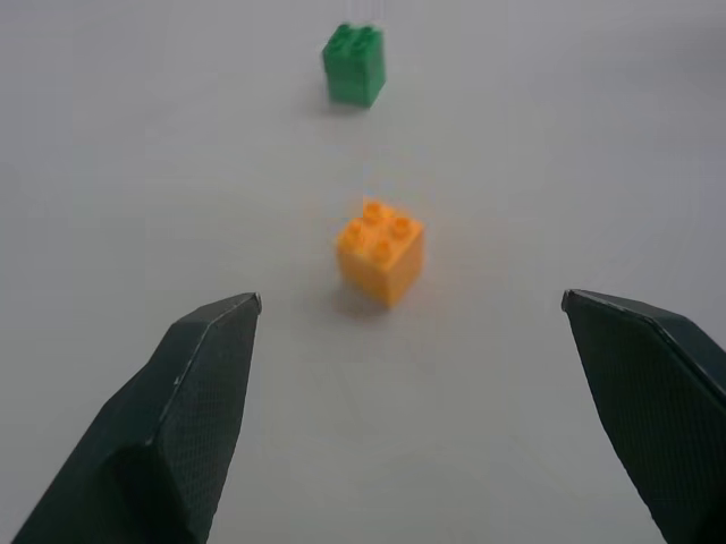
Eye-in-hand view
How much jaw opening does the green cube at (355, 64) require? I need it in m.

Probably around 0.040 m.

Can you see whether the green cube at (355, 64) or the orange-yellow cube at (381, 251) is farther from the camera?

The green cube is further.

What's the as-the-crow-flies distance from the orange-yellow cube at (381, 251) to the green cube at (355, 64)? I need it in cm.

approx 14.1 cm

